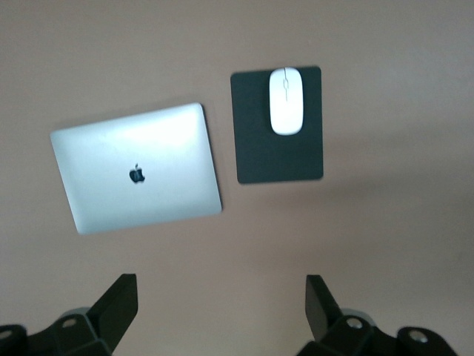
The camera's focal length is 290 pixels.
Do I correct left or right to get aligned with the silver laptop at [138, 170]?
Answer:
left
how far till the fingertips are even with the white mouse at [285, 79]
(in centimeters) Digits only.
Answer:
35.8
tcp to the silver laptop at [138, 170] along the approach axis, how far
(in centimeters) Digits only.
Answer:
39.9
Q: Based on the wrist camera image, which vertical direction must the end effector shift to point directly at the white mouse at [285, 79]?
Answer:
up
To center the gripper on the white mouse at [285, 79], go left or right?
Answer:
right
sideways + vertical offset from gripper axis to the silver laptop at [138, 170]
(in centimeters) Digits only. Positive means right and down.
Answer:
-18.6, -4.9
